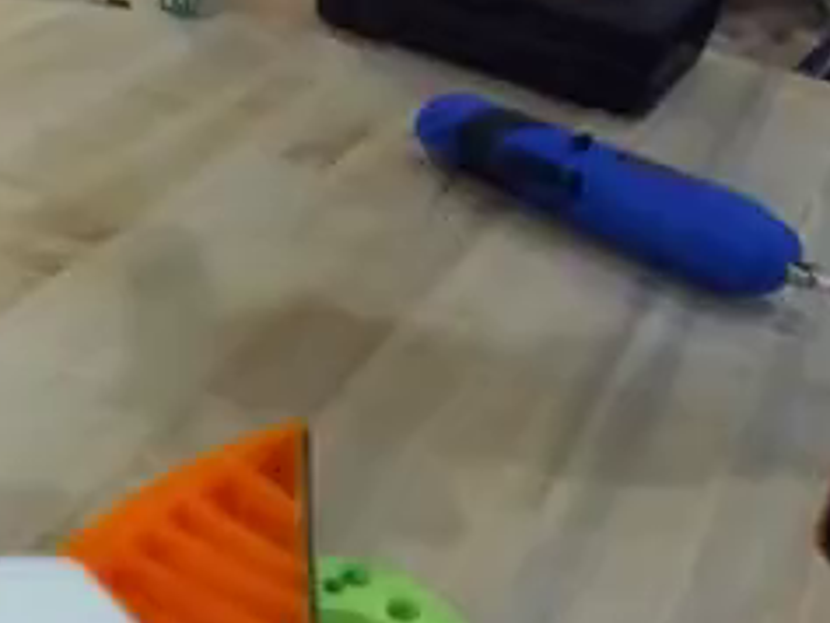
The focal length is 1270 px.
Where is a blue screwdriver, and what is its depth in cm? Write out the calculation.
Pixel: (635, 204)
Edge pixels: (608, 244), (642, 160)
Size in the image = sqrt((642 - 608)^2 + (244 - 160)^2) = 91 px
Real size: about 4.2 cm
Distance from the camera = focal length * real size / size in the image = 1270 * 4.2 / 91 = 58.6 cm
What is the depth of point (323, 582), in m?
0.384
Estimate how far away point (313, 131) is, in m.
0.702
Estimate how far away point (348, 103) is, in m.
0.741
